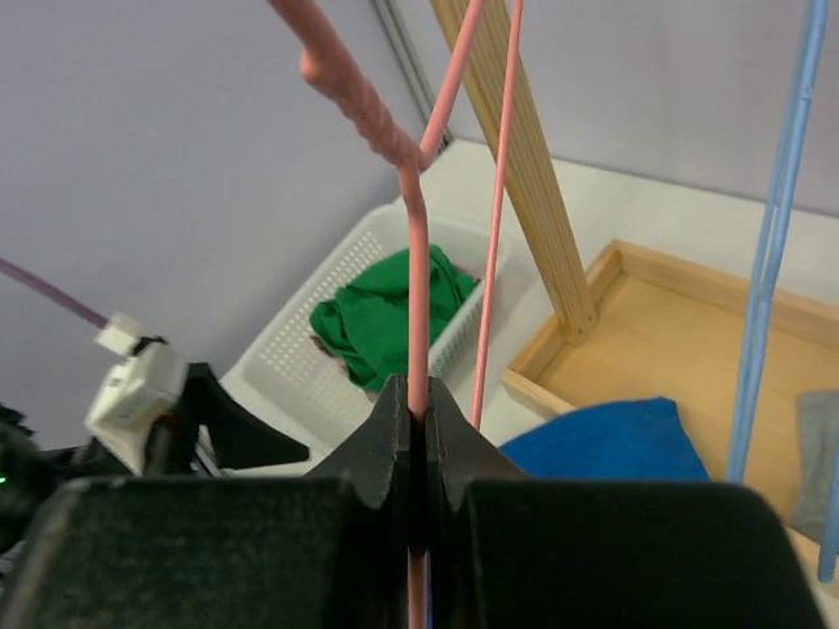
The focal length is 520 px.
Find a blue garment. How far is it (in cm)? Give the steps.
Position in the image: (619, 439)
Edge pixels: (517, 438), (687, 438)
Size in pixels = 687 - 517 = 170 px
Actual size ≈ 16.6 cm
Depth = focal length * actual size / size in pixels = 520 * 16.6 / 170 = 50.8 cm
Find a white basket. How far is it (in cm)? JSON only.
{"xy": [302, 392], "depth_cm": 75.5}
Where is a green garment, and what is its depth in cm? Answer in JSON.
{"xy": [359, 324], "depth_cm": 65.2}
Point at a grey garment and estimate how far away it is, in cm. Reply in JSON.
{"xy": [817, 405], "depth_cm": 48.6}
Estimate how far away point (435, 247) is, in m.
0.701
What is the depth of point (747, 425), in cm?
50.0
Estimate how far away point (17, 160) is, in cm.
60.0
